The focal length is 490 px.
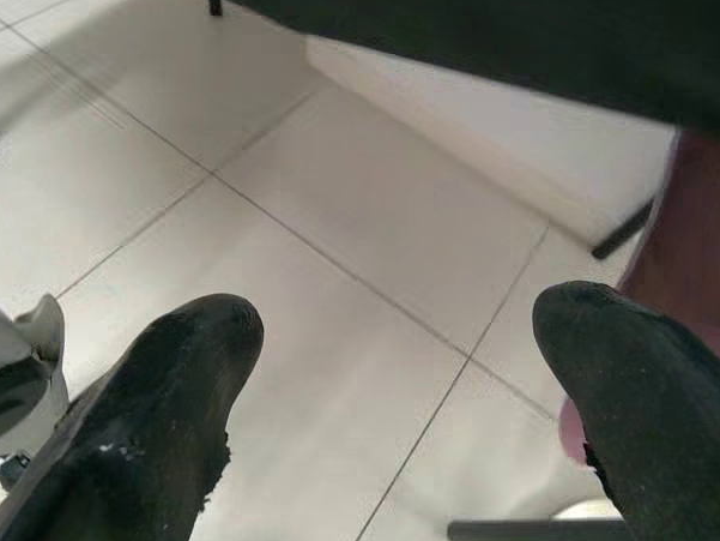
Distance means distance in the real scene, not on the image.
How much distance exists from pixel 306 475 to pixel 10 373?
16.69 inches

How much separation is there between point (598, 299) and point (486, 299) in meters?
0.78

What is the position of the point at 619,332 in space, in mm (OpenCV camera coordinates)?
(41, 10, 76)

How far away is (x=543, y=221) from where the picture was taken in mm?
939

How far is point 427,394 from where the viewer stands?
75.7cm

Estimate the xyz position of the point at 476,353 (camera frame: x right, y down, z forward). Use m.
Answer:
(0.190, 0.135, 0.802)

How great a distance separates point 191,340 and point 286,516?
2.166ft

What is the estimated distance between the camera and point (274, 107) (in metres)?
0.97

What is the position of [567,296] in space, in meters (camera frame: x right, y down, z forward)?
(0.040, 0.005, 0.095)

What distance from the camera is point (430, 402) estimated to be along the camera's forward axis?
751 millimetres

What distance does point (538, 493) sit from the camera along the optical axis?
0.70m

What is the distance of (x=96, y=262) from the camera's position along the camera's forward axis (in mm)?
772

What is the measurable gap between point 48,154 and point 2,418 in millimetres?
652

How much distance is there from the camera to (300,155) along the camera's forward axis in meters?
0.92

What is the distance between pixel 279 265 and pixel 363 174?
0.817 feet

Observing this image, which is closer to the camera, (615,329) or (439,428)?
(615,329)

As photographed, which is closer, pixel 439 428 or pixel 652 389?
pixel 652 389

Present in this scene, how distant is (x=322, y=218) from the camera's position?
86.6cm

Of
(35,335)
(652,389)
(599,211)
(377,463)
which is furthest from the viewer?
(599,211)

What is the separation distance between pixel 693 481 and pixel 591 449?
0.064 feet

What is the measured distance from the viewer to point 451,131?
3.046ft

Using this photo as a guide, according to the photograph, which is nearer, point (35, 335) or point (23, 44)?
point (35, 335)

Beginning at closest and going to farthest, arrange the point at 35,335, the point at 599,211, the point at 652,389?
1. the point at 652,389
2. the point at 35,335
3. the point at 599,211
